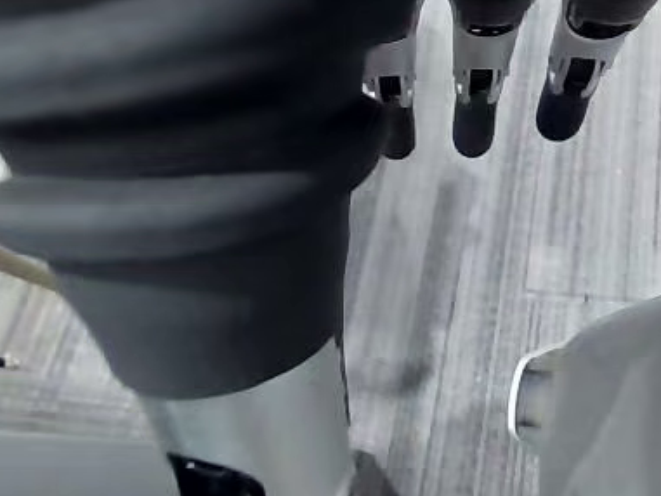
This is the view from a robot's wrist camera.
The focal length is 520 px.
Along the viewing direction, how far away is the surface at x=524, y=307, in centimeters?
50.3 cm
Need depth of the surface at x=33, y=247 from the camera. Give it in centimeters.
4.8 cm
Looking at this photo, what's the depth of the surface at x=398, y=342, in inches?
21.7 in
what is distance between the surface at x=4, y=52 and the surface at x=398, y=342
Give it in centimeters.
53.1 cm
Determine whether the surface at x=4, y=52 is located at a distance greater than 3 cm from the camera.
yes
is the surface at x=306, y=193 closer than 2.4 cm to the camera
no
